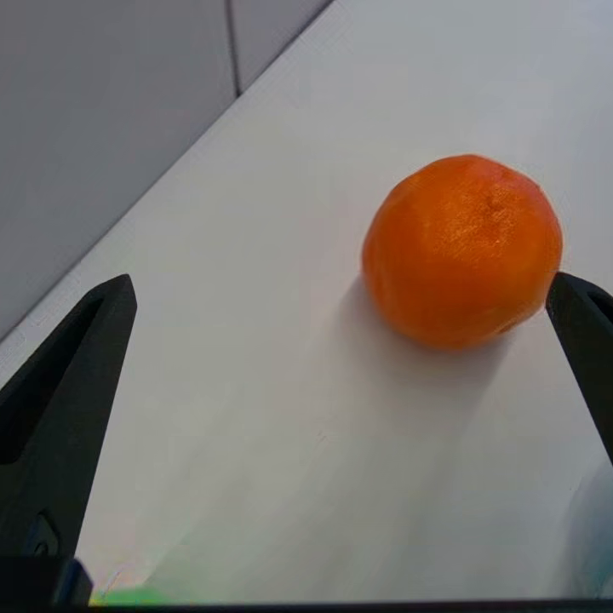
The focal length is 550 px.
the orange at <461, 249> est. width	7.6cm.
